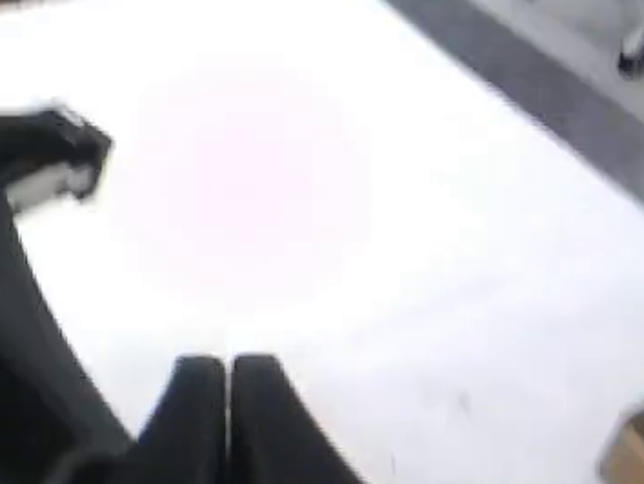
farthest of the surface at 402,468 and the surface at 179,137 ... surface at 179,137
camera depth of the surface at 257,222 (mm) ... 527
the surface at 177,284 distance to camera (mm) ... 488
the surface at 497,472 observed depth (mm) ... 428
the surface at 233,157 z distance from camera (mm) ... 568
